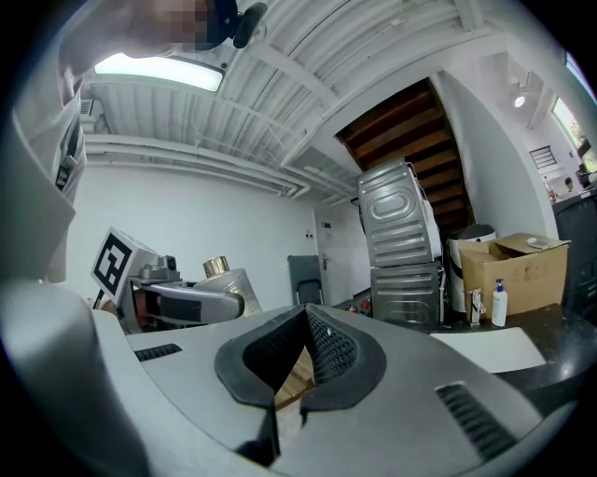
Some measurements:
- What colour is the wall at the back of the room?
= White
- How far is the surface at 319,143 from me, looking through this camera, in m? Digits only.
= 1.52
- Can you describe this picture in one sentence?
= A wide fisheye view past a gripper shows a white-walled room with exposed pipes overhead, stacked metallic panelled units, a dark tabletop on the right and the underside of a staircase.
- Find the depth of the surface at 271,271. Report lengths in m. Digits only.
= 2.00
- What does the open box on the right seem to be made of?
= Cardboard
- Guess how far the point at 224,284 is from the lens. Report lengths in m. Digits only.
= 0.14
